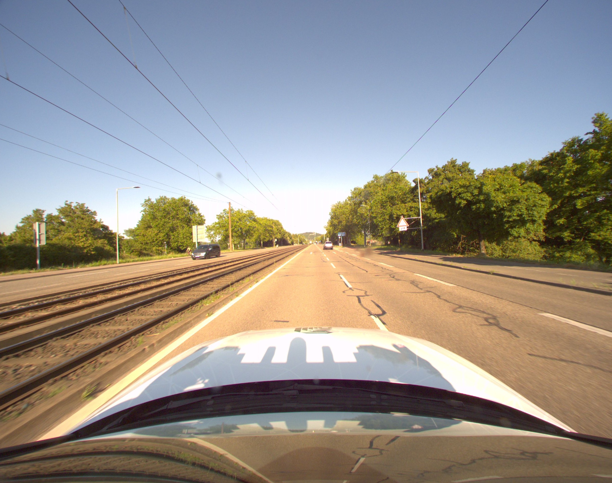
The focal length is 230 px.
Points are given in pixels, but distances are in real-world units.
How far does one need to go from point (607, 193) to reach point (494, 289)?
2883 centimetres

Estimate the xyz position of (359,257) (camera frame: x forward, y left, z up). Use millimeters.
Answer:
(22767, -4848, -1661)

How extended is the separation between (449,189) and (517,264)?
5.74 m

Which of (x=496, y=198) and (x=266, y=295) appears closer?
(x=266, y=295)

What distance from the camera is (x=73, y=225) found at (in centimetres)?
2960

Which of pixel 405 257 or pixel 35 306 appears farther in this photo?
pixel 405 257

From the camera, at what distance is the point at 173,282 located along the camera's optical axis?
10.4 m

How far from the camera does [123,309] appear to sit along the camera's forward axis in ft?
18.6

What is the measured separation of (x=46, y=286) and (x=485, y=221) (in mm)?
24029

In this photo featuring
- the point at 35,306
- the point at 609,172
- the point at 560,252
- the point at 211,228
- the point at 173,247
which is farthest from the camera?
the point at 211,228

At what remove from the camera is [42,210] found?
29907 millimetres

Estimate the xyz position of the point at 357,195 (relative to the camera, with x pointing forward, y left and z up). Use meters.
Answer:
(58.76, -12.21, 11.35)

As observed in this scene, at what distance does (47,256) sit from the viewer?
21239 mm

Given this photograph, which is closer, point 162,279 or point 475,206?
point 162,279

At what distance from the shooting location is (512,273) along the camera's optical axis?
9.32 m

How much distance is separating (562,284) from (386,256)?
603 inches

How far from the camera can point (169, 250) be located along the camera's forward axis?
59.3m

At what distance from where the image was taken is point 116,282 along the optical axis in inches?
399

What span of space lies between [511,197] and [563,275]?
659cm

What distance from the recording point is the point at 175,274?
42.6ft

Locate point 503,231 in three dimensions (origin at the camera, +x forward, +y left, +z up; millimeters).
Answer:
(15567, -13105, 568)

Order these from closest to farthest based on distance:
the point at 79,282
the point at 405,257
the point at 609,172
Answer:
the point at 609,172
the point at 79,282
the point at 405,257

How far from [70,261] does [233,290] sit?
27.6 metres
